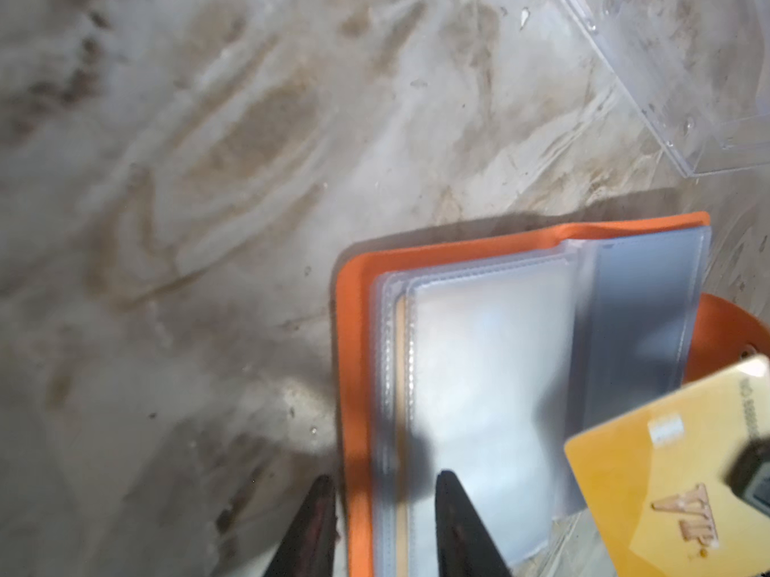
Relative to the end effector, the gold credit card located at [674, 489] falls on the right.
The forward offset of the gold credit card located at [674, 489] from the gripper's fingertips along the gripper's pointing direction is 11 mm.
